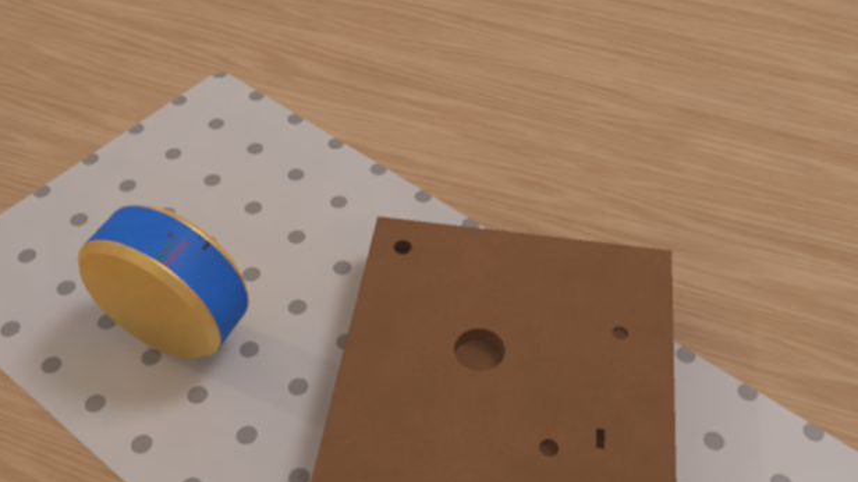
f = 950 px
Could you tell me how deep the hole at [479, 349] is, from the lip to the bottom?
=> approximately 0.01 m
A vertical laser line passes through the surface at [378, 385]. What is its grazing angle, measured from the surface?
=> approximately 90 deg
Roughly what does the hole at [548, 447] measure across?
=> approximately 0.01 m
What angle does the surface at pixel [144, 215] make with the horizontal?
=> approximately 10 deg
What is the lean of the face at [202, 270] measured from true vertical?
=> approximately 43 deg
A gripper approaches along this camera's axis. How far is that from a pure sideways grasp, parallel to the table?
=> approximately 49 deg
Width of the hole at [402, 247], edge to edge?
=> approximately 0.01 m
